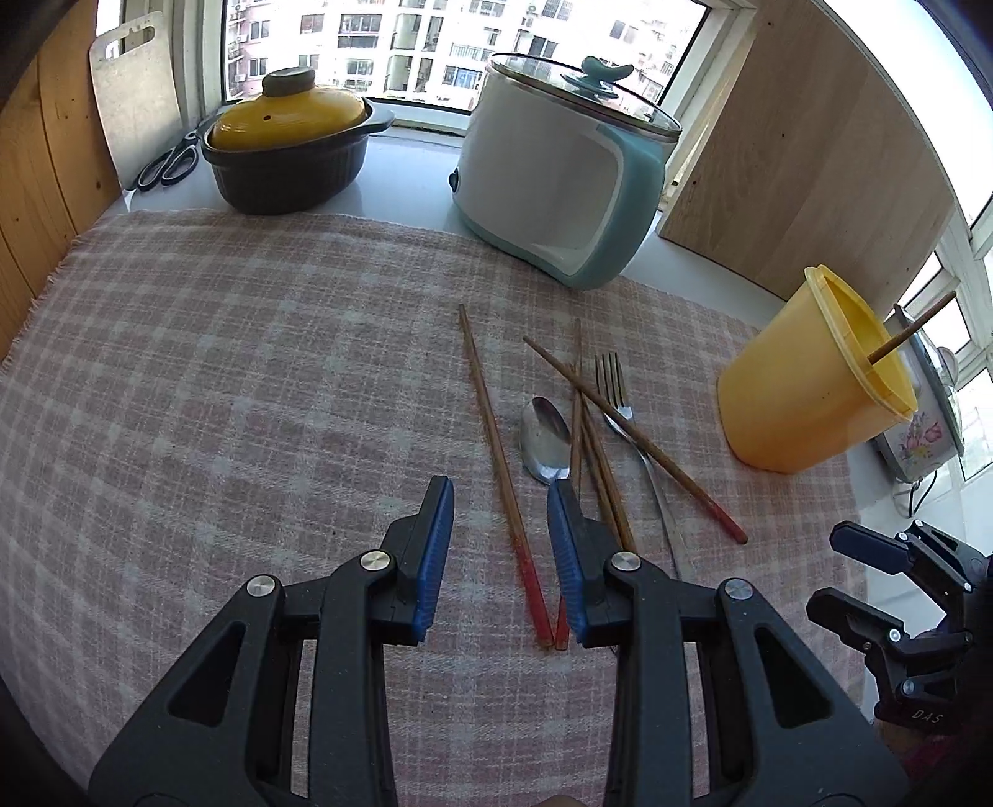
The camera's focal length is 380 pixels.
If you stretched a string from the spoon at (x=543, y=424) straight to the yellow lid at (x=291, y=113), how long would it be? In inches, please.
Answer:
12
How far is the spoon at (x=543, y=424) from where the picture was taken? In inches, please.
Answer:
9
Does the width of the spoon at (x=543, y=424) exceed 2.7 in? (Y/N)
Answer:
N
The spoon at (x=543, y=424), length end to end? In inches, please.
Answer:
2
